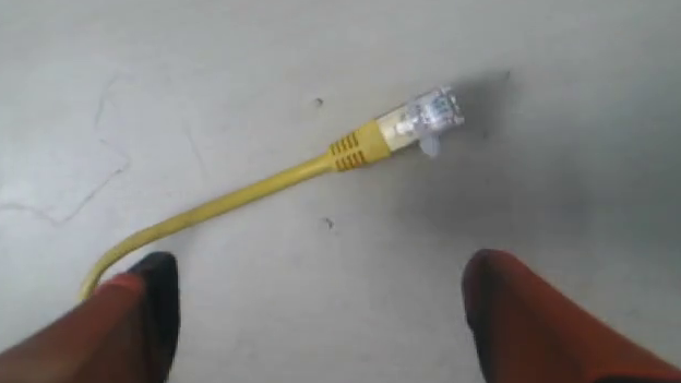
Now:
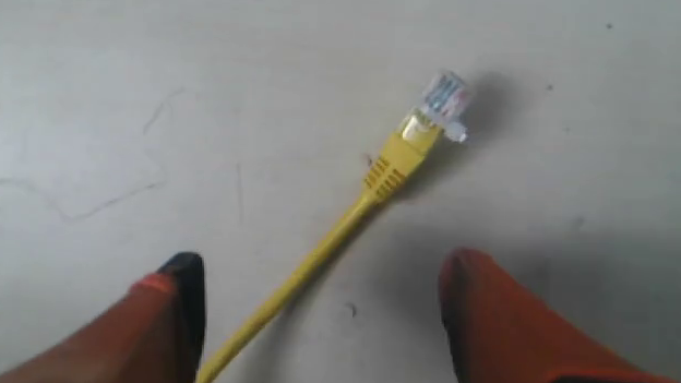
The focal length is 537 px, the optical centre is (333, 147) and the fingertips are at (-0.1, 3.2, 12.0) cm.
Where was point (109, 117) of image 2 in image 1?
[61, 120]
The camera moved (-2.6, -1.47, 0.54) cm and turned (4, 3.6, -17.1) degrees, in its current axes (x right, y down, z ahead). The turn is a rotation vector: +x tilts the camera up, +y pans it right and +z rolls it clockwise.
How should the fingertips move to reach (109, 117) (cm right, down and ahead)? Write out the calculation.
Match in image 1: (61, 120)
Lens distortion: small
With the camera's turn undone = (61, 120) rotated by (-4, -3.6, 17.1) degrees = (35, 71)
Disparity in x = 35 − 109 = -74 px
Pixels from centre = 35 − 333 = -298 px
Depth = (focal length × move right − pixels from centre × move ahead) / disparity = (537 × (-2.6) − (-298) × 0.54) / (-74) = (-1396.2 − (-160.92)) / (-74) = -1235.28 / (-74) = 16.7 cm
Right of the camera = (x − centre x) × depth / focal length = (109 − 333) × 16.7 / 537 = -7.0 cm
Down from the camera = (y − centre y) × depth / focal length = (117 − 147) × 16.7 / 537 = -0.9 cm
Offset = (right, down, depth) − fingertips = (-7.0, -0.9, 16.7) − (-0.1, 3.2, 12.0) = (-6.9, -4.1, 4.7) cm
If I closed now, would that point be between the fingertips? no
